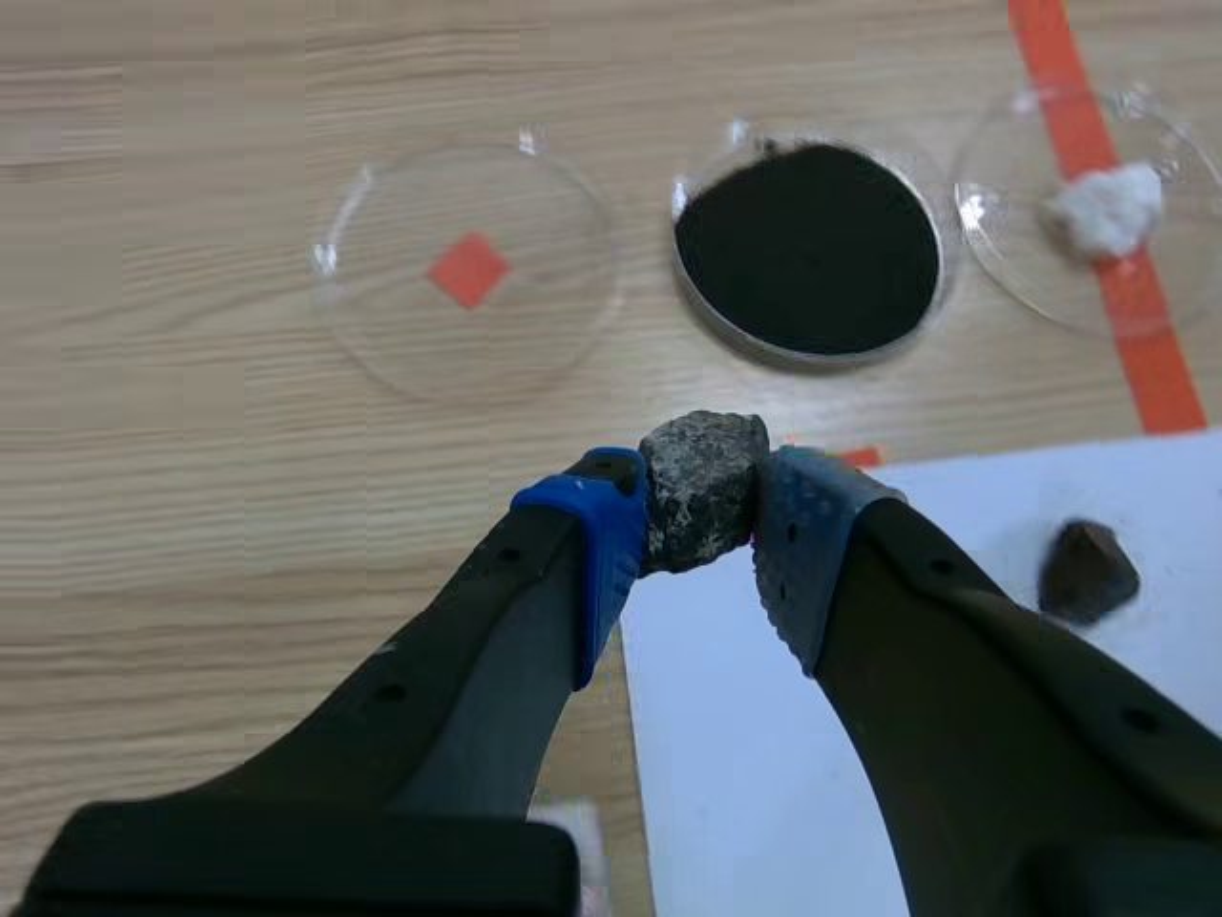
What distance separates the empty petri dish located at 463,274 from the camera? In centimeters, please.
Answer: 22.5 cm
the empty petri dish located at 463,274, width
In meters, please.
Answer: 0.090 m
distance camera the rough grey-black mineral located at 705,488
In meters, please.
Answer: 0.140 m
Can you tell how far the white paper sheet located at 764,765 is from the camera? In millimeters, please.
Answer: 189 mm
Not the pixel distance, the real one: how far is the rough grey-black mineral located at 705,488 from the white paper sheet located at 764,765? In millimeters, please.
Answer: 88 mm
